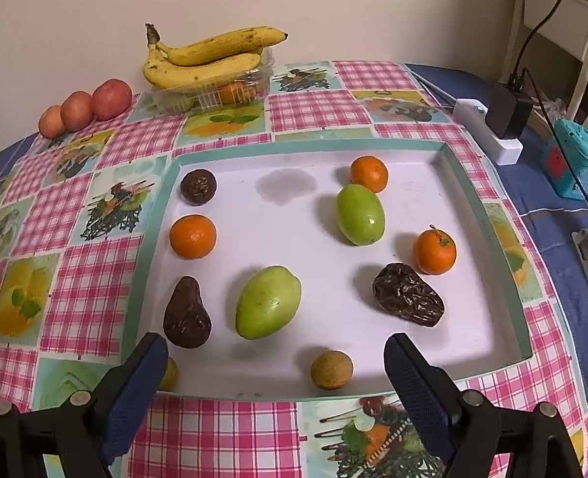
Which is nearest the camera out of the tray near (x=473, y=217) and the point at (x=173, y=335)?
point at (x=173, y=335)

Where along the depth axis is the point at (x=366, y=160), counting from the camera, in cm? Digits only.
26.3

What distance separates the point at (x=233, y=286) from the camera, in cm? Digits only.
22.9

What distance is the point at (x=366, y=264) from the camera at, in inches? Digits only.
9.2

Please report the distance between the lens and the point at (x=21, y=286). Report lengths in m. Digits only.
0.239

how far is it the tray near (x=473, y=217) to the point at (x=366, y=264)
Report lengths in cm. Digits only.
11.9

